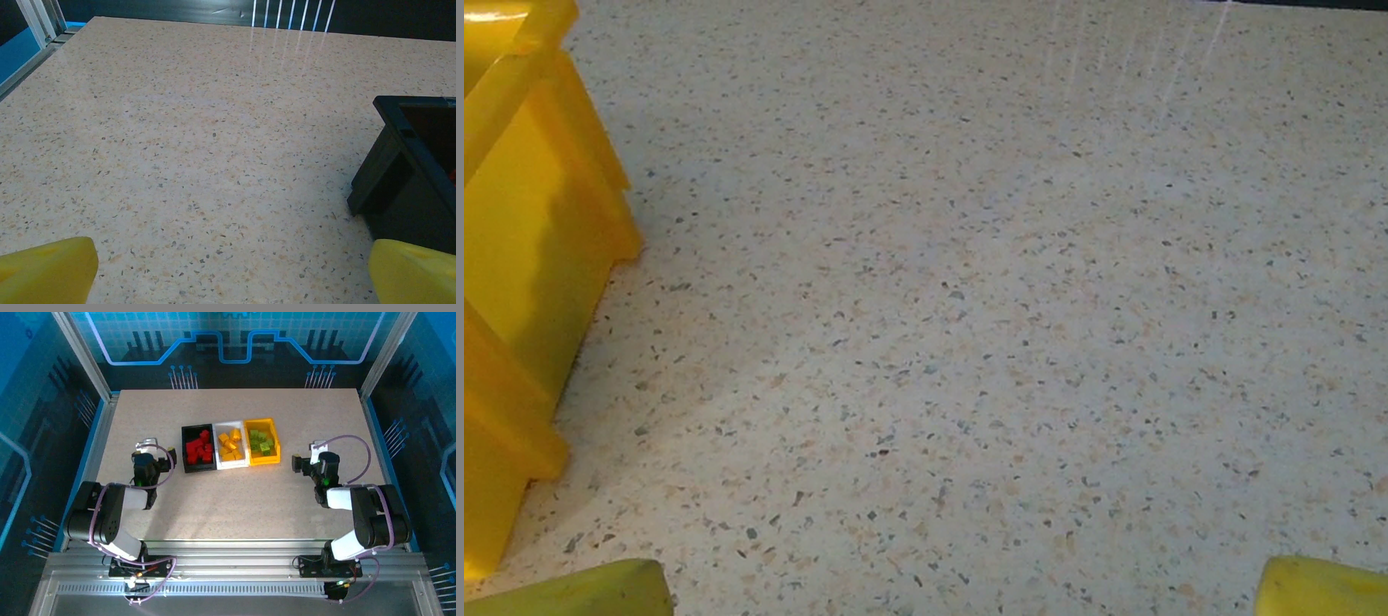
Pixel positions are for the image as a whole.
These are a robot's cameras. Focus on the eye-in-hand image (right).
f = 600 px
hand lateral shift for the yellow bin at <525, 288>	120mm to the left
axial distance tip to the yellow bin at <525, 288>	87mm
